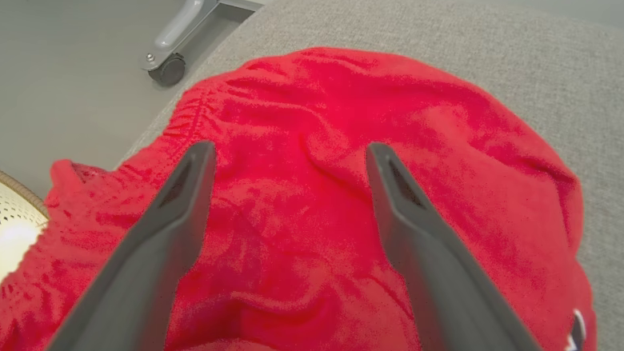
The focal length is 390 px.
Does the photo show a black caster? (Y/N)
Answer: Y
Does the spot at 71,65 appear closer to the camera than the spot at 469,181 in this picture? (Y/N)
Answer: N
In this picture, how far from the camera is the spot at 610,192? Round it.
Answer: 17 cm
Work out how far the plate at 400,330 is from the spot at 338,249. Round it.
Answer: The camera can't see the plate from here.
